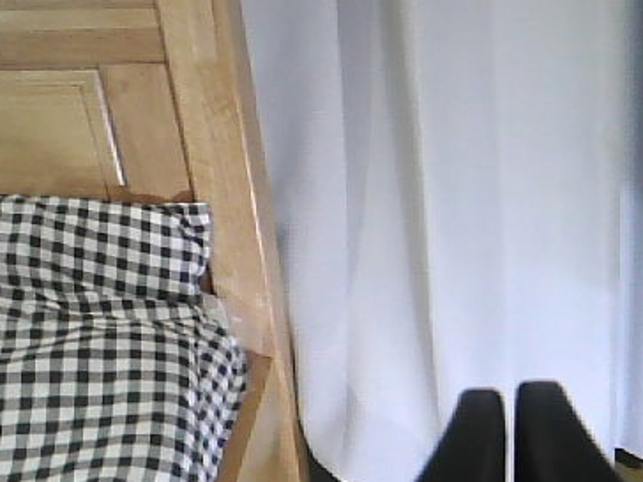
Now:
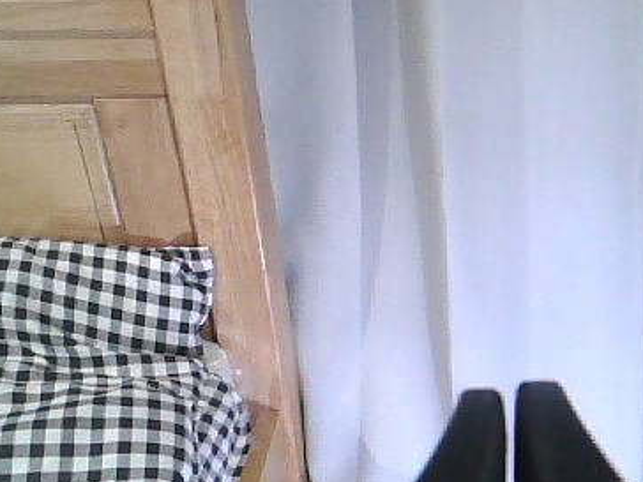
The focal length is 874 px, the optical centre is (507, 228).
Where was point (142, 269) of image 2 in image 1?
[144, 223]
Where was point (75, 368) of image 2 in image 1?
[85, 311]
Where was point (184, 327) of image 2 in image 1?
[184, 276]
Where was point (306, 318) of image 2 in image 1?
[295, 274]
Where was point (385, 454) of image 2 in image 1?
[371, 400]
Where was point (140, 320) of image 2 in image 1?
[143, 269]
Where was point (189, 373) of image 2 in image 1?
[190, 317]
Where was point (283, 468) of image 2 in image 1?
[276, 413]
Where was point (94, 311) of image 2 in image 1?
[101, 261]
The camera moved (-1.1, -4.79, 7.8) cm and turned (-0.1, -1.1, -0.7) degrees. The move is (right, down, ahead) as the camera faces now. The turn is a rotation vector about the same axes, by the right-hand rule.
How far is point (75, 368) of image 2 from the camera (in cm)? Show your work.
Same point in image 1: (85, 311)
Lens distortion: small
With the camera's turn undone = (85, 311) rotated by (0.1, 1.1, 0.7) degrees = (105, 304)
Parallax in y = 304 - 368 = -64 px
Pixels from centre = 304 - 228 = 76 px
Depth = (focal length × move down - pixels from centre × move ahead) / parallax = (874 × (-4.79) - 76 × 7.8) / (-64) = (-4186.46 - 592.8) / (-64) = -4779.26 / (-64) = 74.7 cm
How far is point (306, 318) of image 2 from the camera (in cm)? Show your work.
Same point in image 1: (295, 274)
Lens distortion: small
With the camera's turn undone = (295, 274) rotated by (0.1, 1.1, 0.7) degrees = (312, 270)
Parallax in y = 270 - 318 = -48 px
Pixels from centre = 270 - 228 = 42 px
Depth = (focal length × move down - pixels from centre × move ahead) / parallax = (874 × (-4.79) - 42 × 7.8) / (-48) = (-4186.46 - 327.6) / (-48) = -4514.06 / (-48) = 94.0 cm
